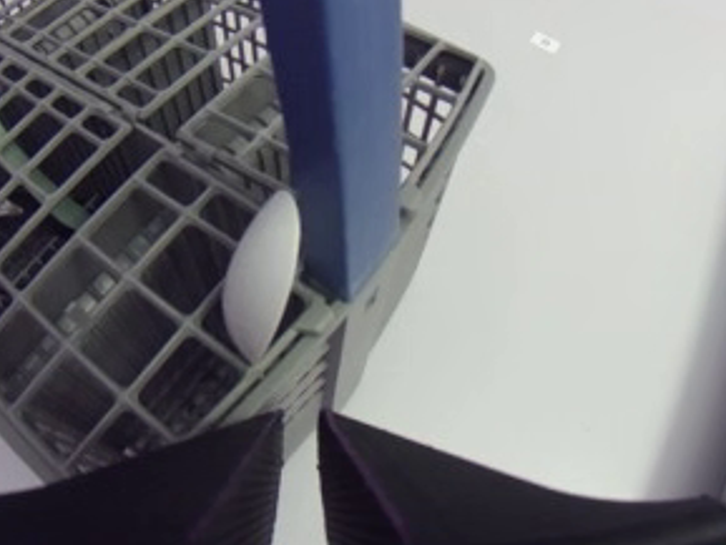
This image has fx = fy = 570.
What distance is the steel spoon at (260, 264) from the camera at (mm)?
93 mm
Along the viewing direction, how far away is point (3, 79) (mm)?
138 mm
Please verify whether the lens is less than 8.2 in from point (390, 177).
yep
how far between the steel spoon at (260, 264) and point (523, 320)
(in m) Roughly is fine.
0.18 m
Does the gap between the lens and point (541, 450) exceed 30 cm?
nope
